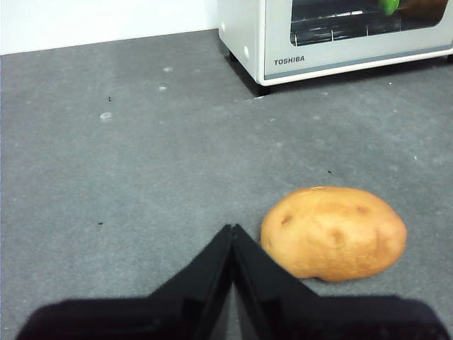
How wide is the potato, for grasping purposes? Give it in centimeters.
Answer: About 6.3 cm.
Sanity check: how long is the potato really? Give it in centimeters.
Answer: About 9.3 cm.
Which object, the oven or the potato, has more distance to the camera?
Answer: The oven.
